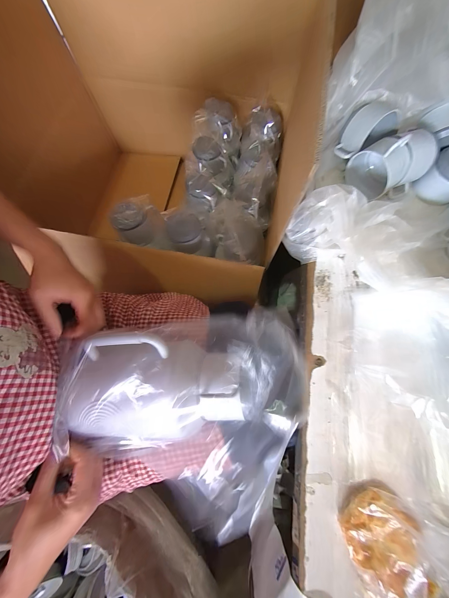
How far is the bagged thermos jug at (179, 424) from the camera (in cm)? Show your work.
Opposite edges: (54, 410), (306, 410)
Actual size ≈ 35.3 cm
Apparent size = 306 − 54 = 252 px
Focal length ≈ 210 px
Depth = focal length × actual size ÷ apparent size = 210 × 35.3 ÷ 252 = 29.4 cm
